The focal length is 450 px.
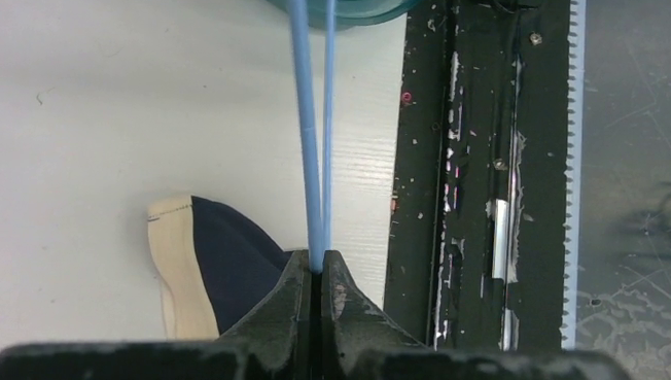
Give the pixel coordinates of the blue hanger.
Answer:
[301, 108]

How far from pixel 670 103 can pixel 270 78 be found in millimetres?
383

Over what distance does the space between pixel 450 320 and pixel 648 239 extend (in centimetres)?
20.4

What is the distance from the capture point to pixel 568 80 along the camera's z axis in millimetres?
427

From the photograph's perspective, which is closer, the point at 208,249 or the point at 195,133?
the point at 208,249

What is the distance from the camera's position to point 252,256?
0.338 m

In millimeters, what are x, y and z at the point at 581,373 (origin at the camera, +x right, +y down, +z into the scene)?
(18, 14, 33)

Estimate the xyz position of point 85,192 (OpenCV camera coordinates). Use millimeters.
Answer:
(-207, 2, 361)

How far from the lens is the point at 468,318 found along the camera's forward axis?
1.263 feet

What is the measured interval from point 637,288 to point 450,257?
0.177 m

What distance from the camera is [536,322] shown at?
0.389m

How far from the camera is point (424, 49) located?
43.7 centimetres

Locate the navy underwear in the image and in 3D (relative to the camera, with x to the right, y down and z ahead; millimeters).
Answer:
[236,263], at (-75, 55, 334)

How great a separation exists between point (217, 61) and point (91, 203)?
0.161m

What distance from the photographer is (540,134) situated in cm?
41.4

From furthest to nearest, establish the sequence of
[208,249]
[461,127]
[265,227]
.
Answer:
[461,127]
[265,227]
[208,249]

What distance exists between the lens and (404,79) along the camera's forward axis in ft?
1.405

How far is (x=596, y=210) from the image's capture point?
0.412 meters

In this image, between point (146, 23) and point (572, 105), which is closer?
point (146, 23)
